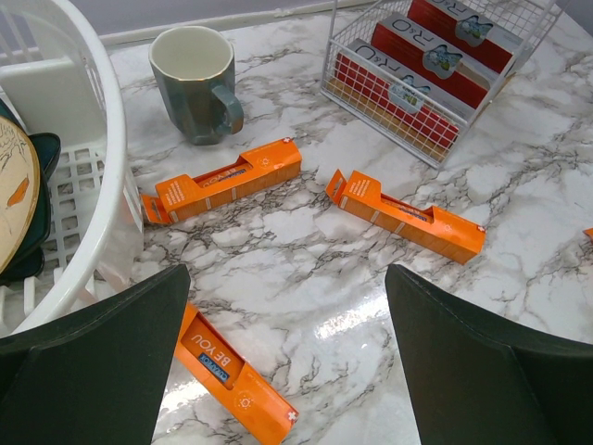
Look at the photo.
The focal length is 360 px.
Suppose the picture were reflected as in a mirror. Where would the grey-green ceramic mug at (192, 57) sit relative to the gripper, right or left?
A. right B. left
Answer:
A.
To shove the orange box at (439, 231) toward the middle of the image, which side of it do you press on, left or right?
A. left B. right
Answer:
B.
